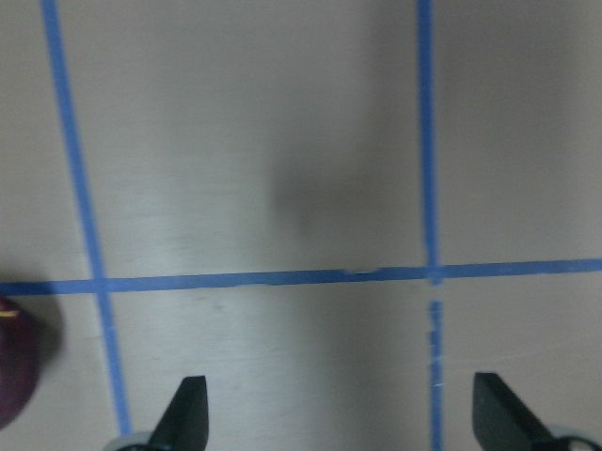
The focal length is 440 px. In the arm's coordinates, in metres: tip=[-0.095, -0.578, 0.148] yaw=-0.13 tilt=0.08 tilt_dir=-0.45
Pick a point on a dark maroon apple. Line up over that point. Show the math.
Dark maroon apple: at (20, 331)
Where the gripper would land: (306, 277)
Error right in the picture ≈ -0.198 m
Error up in the picture ≈ -0.027 m
Picture right, in the arm's axes = (cos(yaw), sin(yaw)) = (cos(-0.13), sin(-0.13)) = (0.992, -0.130)
Picture up, in the arm's axes = (-sin(yaw), cos(yaw)) = (0.130, 0.992)
Move = error right * picture right + error up * picture up = -0.198 * (0.992, -0.130) + (-0.027) * (0.130, 0.992) = (-0.200, -0.001) m
Goal = tip + move = (-0.095, -0.578) + (-0.200, -0.001) = (-0.295, -0.579) m
Length of the move = sqrt((-0.200)^2 + (-0.001)^2) = 0.200 m
Lined up to begin with (within 0.02 m)? 0.200 >= 0.02, so no
